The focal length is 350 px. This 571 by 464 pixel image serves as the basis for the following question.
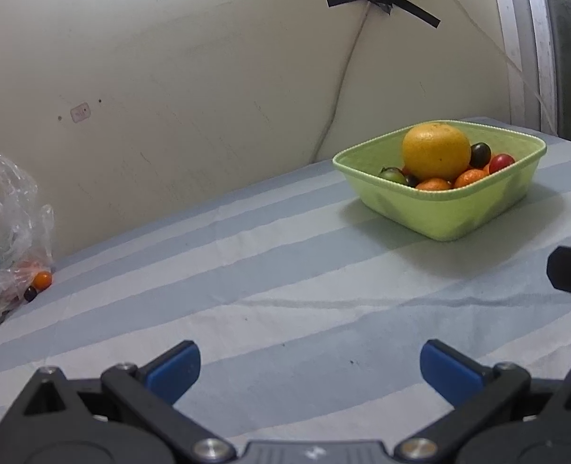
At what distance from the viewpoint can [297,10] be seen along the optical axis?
0.46 metres

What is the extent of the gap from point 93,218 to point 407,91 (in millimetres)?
573

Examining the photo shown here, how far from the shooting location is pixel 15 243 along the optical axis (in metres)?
0.45

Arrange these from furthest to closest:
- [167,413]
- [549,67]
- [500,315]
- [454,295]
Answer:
[549,67]
[454,295]
[500,315]
[167,413]

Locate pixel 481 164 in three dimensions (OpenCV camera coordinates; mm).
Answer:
(181, -67, 289)

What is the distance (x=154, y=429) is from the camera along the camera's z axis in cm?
6.5

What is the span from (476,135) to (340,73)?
25.2cm

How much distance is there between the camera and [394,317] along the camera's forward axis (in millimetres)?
217

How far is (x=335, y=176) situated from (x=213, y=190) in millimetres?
207

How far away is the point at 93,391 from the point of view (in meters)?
0.08

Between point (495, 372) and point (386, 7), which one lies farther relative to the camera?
point (386, 7)

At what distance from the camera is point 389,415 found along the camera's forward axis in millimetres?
159

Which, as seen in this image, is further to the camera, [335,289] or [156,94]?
[156,94]

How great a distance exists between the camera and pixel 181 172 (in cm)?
54.3

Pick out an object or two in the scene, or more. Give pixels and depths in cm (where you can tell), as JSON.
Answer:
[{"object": "light green basket", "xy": [448, 216], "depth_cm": 24.4}, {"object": "clear plastic bag", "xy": [0, 258]}]

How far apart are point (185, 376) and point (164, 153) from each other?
1.533 ft

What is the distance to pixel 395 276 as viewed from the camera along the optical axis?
25.1 centimetres

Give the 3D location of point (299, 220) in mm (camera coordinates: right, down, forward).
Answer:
(15, -12, 375)
